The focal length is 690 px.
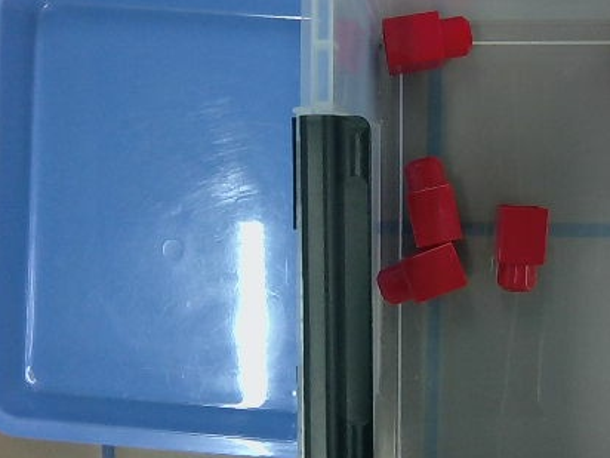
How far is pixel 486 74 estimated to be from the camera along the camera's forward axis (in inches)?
18.45

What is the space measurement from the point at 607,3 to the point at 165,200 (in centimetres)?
33.0

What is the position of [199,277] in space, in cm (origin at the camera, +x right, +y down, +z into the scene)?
(-7.6, 3.5, 50.8)

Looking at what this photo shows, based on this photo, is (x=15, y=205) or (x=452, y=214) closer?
(x=452, y=214)

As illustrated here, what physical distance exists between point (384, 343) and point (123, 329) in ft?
0.627

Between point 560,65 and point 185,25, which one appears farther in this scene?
point 185,25

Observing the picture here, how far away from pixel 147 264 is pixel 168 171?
2.74 inches

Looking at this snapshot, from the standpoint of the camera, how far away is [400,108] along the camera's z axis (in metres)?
0.479

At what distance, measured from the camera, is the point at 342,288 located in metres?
0.318

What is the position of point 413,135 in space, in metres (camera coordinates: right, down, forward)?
(0.077, -0.066, 0.478)

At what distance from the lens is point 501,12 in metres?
0.446

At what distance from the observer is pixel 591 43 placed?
45.8cm

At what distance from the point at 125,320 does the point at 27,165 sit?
5.20 inches

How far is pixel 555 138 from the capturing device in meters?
0.466

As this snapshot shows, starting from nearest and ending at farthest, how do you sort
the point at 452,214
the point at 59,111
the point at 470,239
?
the point at 452,214, the point at 470,239, the point at 59,111

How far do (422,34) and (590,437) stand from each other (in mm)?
306

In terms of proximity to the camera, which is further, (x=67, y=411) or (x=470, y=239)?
(x=67, y=411)

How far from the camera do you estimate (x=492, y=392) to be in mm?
483

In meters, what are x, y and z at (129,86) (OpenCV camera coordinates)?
(-0.125, -0.102, 0.506)

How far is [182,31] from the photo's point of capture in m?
0.498

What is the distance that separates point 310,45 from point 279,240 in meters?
0.203

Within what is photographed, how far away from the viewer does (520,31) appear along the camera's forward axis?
0.463m

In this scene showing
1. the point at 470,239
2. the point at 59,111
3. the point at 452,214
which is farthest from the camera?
the point at 59,111
